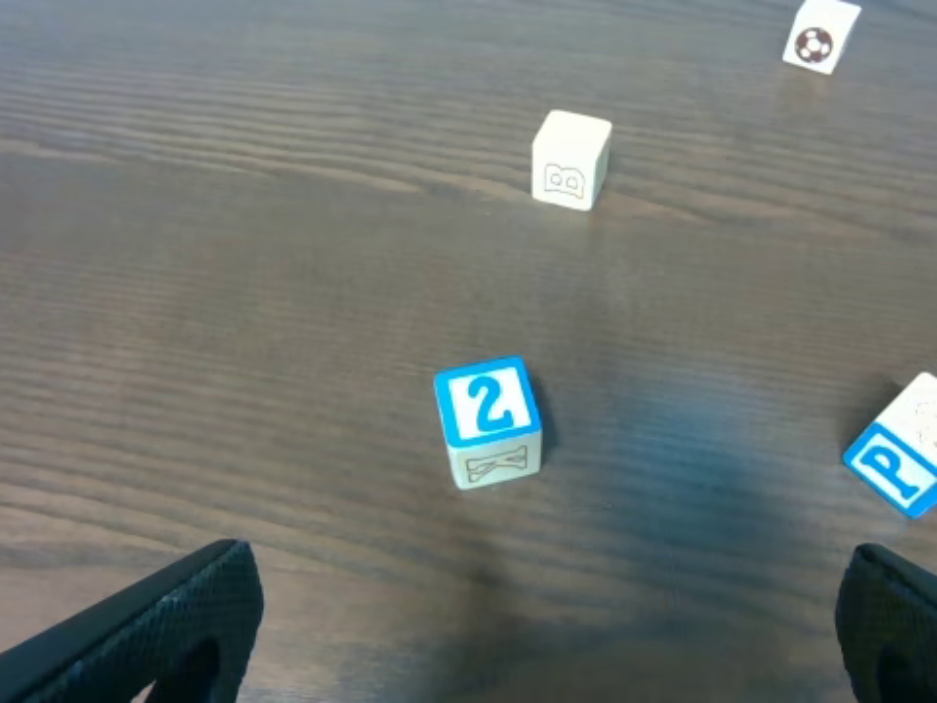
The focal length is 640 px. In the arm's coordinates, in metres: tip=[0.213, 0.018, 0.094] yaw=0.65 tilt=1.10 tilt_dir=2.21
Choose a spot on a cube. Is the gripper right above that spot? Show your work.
Cube: at (932, 436)
Where the gripper would land: (527, 697)
Gap right in the picture ≈ 0.126 m
Gap up in the picture ≈ 0.070 m
Picture right, in the arm's axes = (cos(yaw), sin(yaw)) = (cos(0.65), sin(0.65)) = (0.796, 0.605)
Picture up, in the arm's axes = (-sin(yaw), cos(yaw)) = (-0.605, 0.796)
Move = gap right * picture right + gap up * picture up = 0.126 * (0.796, 0.605) + 0.070 * (-0.605, 0.796) = (0.058, 0.132) m
Goal = tip + move = (0.213, 0.018) + (0.058, 0.132) = (0.271, 0.150) m
Length of the move = sqrt(0.058^2 + 0.132^2) = 0.144 m
Lined up (within 0.02 m)? 0.144 >= 0.02, so no
